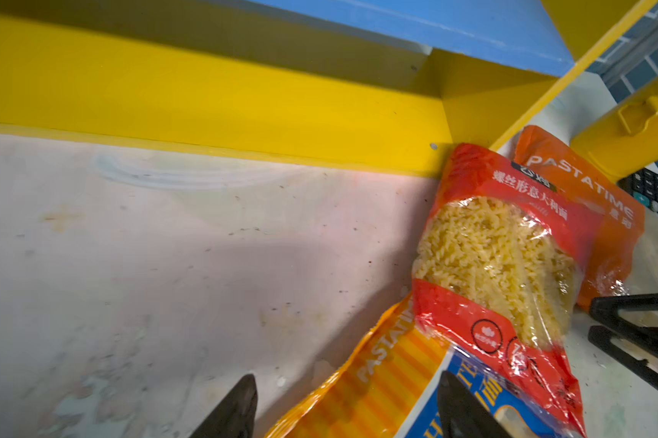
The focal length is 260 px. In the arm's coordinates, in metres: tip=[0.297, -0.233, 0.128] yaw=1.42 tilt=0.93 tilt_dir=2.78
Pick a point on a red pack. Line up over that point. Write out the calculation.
Red pack: at (506, 241)
Going straight down, the gripper lands at: (299, 372)
Offset right in the picture ≈ 0.161 m
Offset up in the picture ≈ 0.094 m
Picture right, in the arm's axes = (cos(yaw), sin(yaw)) = (cos(1.42), sin(1.42)) = (0.150, 0.989)
Picture up, in the arm's axes = (-sin(yaw), cos(yaw)) = (-0.989, 0.150)
Move = offset right × picture right + offset up × picture up = 0.161 × (0.150, 0.989) + 0.094 × (-0.989, 0.150) = (-0.069, 0.173) m
New position = tip + move = (0.297, -0.233) + (-0.069, 0.173) = (0.228, -0.060) m
Length of the move = √((-0.069)² + 0.173²) = 0.186 m
Lined up before the move (within 0.02 m)? 0.186 ≥ 0.02, so no
